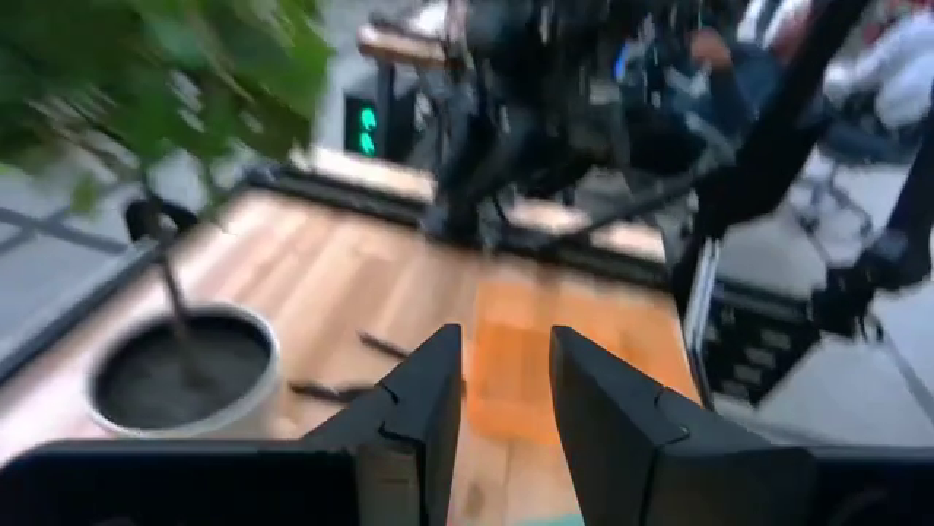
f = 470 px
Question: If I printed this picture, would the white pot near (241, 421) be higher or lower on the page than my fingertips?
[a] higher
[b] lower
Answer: [b] lower

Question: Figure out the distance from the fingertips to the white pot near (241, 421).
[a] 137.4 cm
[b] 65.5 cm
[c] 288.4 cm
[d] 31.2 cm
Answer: [d] 31.2 cm

